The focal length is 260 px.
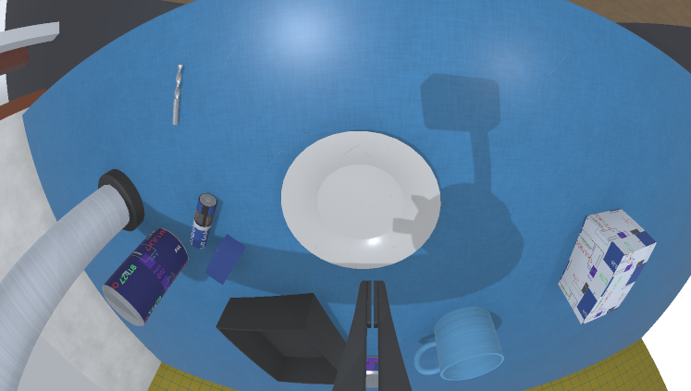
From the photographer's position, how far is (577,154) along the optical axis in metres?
0.186

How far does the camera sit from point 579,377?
469 mm

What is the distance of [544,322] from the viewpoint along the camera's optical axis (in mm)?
321

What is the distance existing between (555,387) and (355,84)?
3.388ft

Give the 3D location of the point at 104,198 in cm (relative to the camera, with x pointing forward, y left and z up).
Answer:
(22.6, 29.9, -0.6)

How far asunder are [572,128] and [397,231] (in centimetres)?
20.4

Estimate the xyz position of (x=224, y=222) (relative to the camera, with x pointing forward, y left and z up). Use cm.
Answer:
(26.9, 13.6, -3.0)

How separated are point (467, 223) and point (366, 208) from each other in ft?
0.337

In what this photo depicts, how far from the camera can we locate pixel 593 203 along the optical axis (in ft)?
0.683

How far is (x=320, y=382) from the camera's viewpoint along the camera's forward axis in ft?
1.150

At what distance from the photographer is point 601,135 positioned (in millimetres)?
171

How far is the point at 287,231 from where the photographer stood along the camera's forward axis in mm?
264

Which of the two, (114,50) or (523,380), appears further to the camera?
(523,380)

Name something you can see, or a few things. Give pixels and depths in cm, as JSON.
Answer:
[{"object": "block", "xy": [225, 259], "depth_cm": 25.9}, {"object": "mug", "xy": [463, 343], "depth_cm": 25.7}, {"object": "can", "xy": [145, 276], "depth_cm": 22.5}, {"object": "battery", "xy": [203, 220], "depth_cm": 24.5}, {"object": "plate", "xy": [361, 200], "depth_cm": 23.2}, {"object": "bin", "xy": [285, 348], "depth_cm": 39.3}]

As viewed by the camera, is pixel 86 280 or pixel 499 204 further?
pixel 86 280

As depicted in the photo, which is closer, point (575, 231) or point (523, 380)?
point (575, 231)

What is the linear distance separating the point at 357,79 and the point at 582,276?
1.139 ft

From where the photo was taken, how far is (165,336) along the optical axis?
0.499 meters
